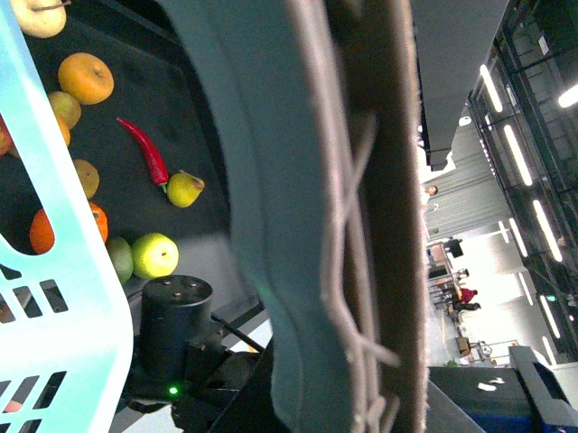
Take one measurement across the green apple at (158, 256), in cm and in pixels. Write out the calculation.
Physical size: about 7.3 cm
Opposite edges: (133, 256), (178, 256)
Size in the image = 178 - 133 = 45 px
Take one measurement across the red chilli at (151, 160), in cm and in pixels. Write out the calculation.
Physical size: about 13.6 cm
Opposite edges: (129, 122), (165, 183)
Size in the image = sqrt((165 - 129)^2 + (183 - 122)^2) = 71 px
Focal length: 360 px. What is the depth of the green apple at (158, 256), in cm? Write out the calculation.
Distance from the camera = focal length * physical size / size in the image = 360 * 7.3 / 45 = 58.4 cm
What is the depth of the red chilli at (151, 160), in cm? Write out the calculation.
Distance from the camera = focal length * physical size / size in the image = 360 * 13.6 / 71 = 69.0 cm
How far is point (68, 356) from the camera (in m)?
0.220
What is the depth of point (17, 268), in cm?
23.1
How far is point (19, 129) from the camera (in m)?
0.183
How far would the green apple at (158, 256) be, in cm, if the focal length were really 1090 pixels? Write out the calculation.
Distance from the camera = focal length * physical size / size in the image = 1090 * 7.3 / 45 = 176.8 cm
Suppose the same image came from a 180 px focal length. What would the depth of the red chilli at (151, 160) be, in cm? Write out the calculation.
Distance from the camera = focal length * physical size / size in the image = 180 * 13.6 / 71 = 34.5 cm
